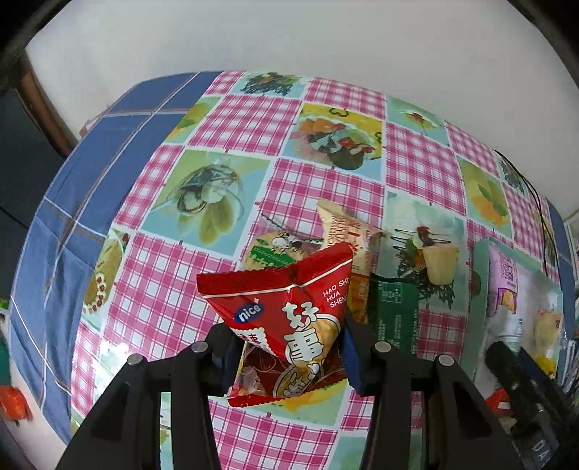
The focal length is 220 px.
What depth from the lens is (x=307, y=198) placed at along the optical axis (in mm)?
212

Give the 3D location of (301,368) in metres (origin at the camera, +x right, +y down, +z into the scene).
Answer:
(0.006, 0.051, 0.085)

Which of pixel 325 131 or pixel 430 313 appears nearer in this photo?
pixel 430 313

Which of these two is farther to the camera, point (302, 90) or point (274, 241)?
point (302, 90)

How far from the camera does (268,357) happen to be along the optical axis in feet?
0.294

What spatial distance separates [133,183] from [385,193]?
298mm

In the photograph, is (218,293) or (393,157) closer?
(218,293)

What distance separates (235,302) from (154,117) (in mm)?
360

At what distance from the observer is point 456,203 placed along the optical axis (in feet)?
0.707

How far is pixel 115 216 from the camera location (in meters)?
0.203

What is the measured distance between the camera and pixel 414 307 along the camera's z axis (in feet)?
0.503

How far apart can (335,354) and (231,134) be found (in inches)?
10.14

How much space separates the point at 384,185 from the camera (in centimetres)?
22.0

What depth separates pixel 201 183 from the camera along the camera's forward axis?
0.714ft

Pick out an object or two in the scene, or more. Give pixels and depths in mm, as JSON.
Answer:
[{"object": "red peanut packet", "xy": [290, 318], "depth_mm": 83}, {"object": "checked worktop", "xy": [232, 116], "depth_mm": 255}]

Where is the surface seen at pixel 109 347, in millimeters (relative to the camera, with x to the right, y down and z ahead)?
(-180, 100, 152)

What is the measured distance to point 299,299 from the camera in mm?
87

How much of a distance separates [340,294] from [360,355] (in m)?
0.027
